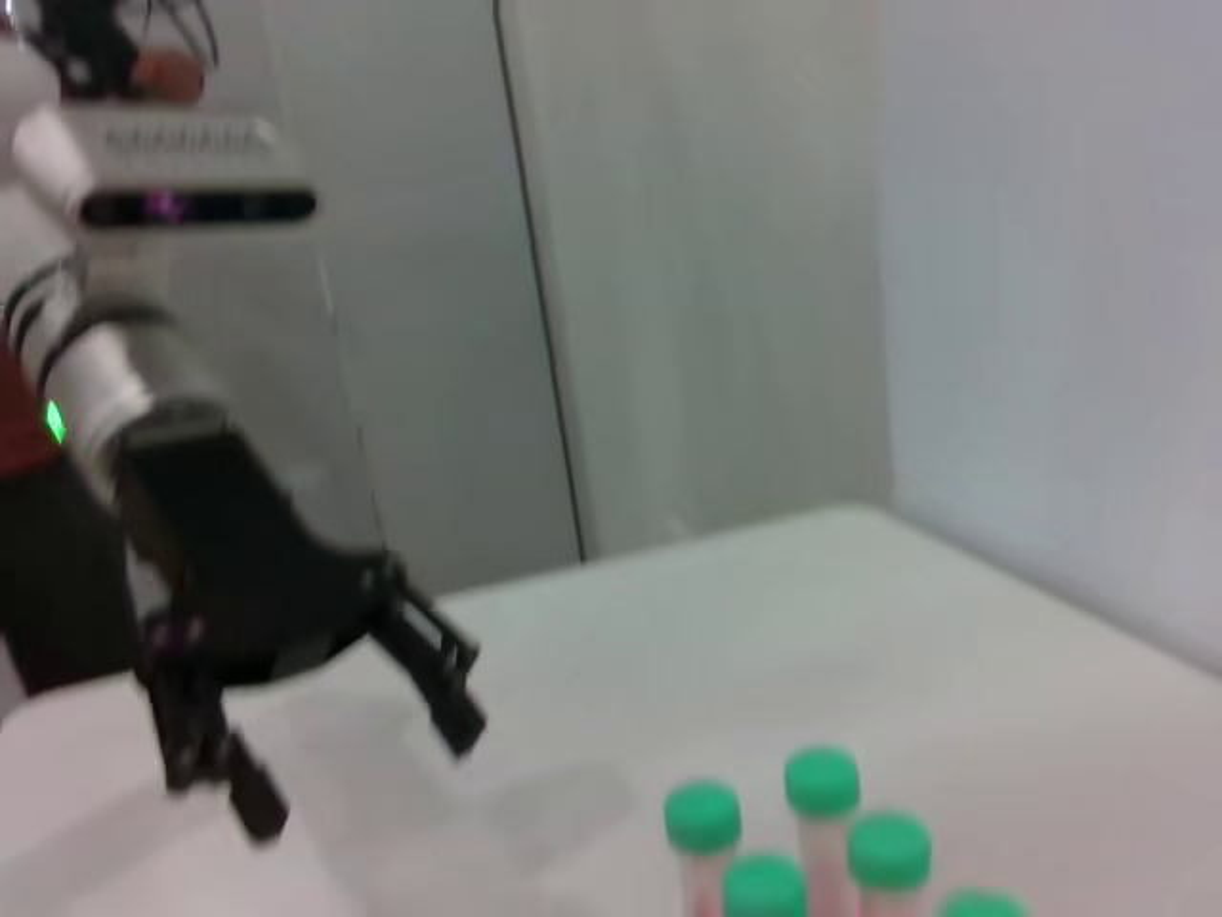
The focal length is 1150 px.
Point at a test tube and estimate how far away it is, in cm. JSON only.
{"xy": [701, 810], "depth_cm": 32.4}
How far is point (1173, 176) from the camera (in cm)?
59.7
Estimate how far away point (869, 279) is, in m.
1.302
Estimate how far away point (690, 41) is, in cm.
161.2
